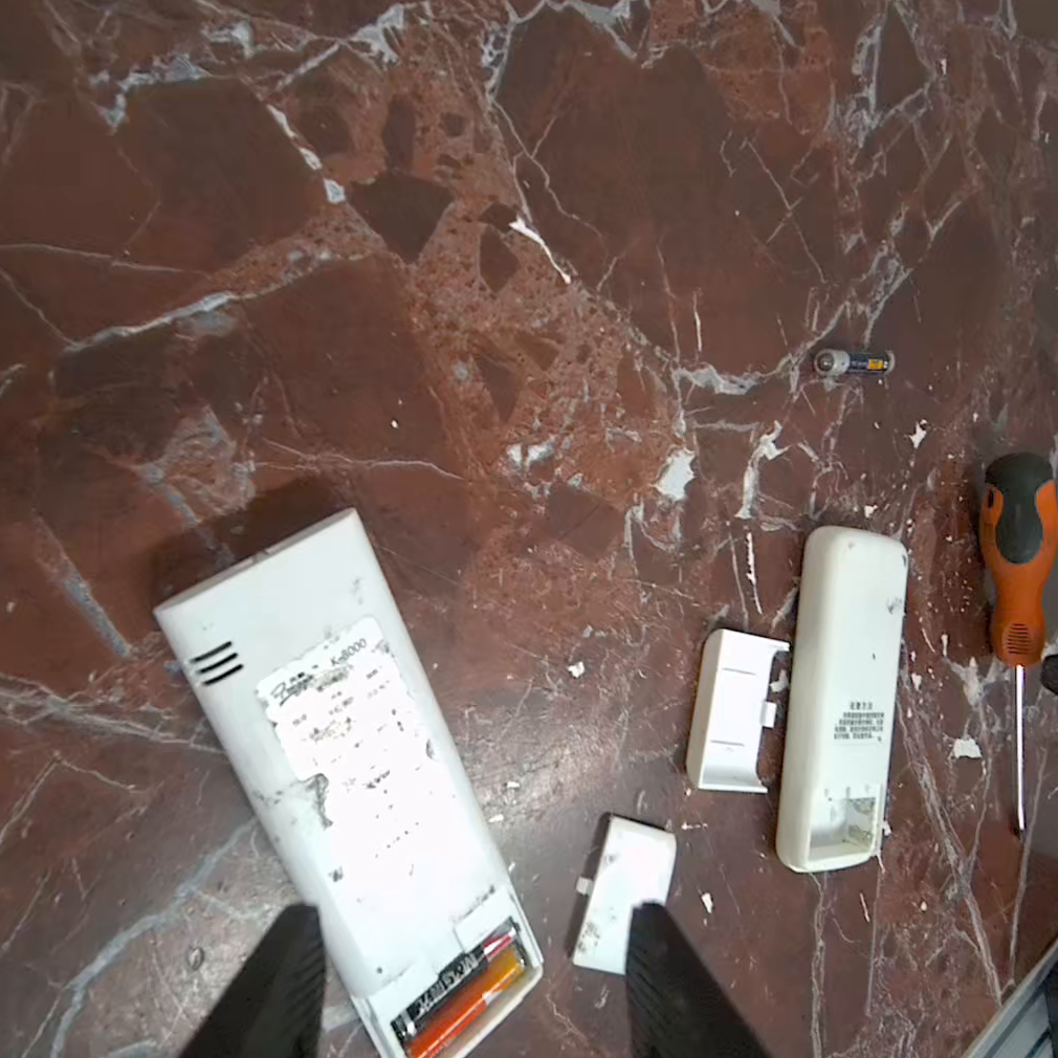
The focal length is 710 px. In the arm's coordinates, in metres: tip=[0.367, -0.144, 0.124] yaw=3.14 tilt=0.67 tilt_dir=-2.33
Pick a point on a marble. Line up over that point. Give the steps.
Marble: pixel (17, 255)
Where the gripper would land: (290, 758)
Error right in the picture ≈ -0.059 m
Error up in the picture ≈ 0.114 m
Picture right, in the arm's axes = (cos(yaw), sin(yaw)) = (cos(3.14), sin(3.14)) = (-1.000, 0.002)
Picture up, in the arm's axes = (-sin(yaw), cos(yaw)) = (-0.002, -1.000)
Move = error right · picture right + error up · picture up = -0.059 · (-1.000, 0.002) + 0.114 · (-0.002, -1.000) = (0.059, -0.114) m
Target = tip + move = (0.367, -0.144) + (0.059, -0.114) = (0.426, -0.258) m
Length of the move = √(0.059² + (-0.114)²) = 0.128 m
Lined up to begin with (within 0.02 m)? 0.128 ≥ 0.02, so no
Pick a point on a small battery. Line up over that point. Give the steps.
Small battery: pixel (841, 365)
Where the gripper would land: (290, 758)
Error right in the picture ≈ 0.231 m
Error up in the picture ≈ 0.119 m
Picture right, in the arm's axes = (cos(yaw), sin(yaw)) = (cos(3.14), sin(3.14)) = (-1.000, 0.002)
Picture up, in the arm's axes = (-sin(yaw), cos(yaw)) = (-0.002, -1.000)
Move = error right · picture right + error up · picture up = 0.231 · (-1.000, 0.002) + 0.119 · (-0.002, -1.000) = (-0.231, -0.119) m
Target = tip + move = (0.367, -0.144) + (-0.231, -0.119) = (0.136, -0.263) m
Length of the move = √((-0.231)² + (-0.119)²) = 0.260 m
Lined up to begin with (within 0.02 m)? 0.260 ≥ 0.02, so no
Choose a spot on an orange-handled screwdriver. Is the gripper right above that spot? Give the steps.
Orange-handled screwdriver: pixel (1016, 516)
Where the gripper would land: (290, 758)
Error right in the picture ≈ 0.351 m
Error up in the picture ≈ 0.062 m
Picture right, in the arm's axes = (cos(yaw), sin(yaw)) = (cos(3.14), sin(3.14)) = (-1.000, 0.002)
Picture up, in the arm's axes = (-sin(yaw), cos(yaw)) = (-0.002, -1.000)
Move = error right · picture right + error up · picture up = 0.351 · (-1.000, 0.002) + 0.062 · (-0.002, -1.000) = (-0.351, -0.061) m
Target = tip + move = (0.367, -0.144) + (-0.351, -0.061) = (0.016, -0.205) m
Length of the move = √((-0.351)² + (-0.061)²) = 0.356 m
Lined up (within 0.02 m)? 0.356 ≥ 0.02, so no
